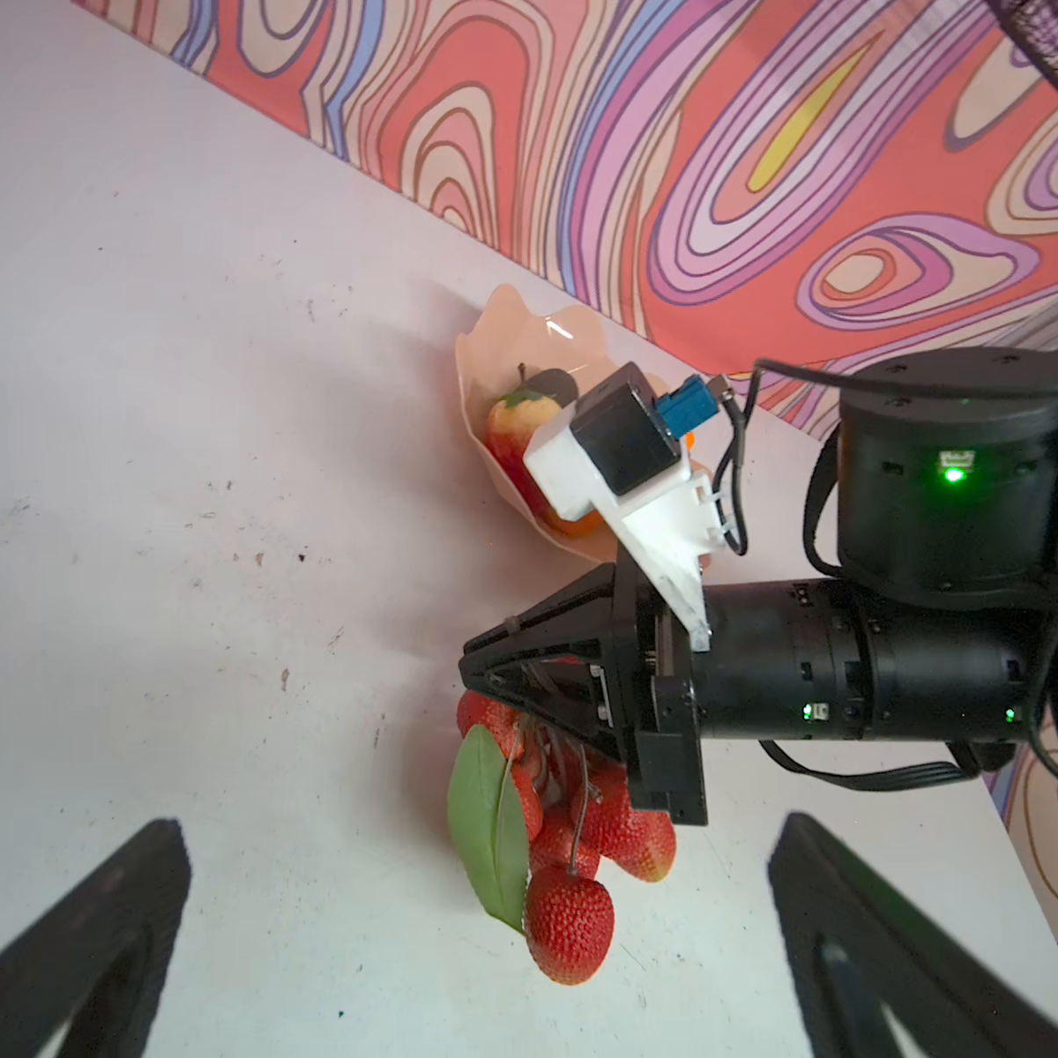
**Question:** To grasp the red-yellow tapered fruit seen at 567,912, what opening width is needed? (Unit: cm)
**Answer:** 3.8 cm.

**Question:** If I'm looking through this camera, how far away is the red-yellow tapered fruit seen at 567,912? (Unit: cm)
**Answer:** 25.0 cm.

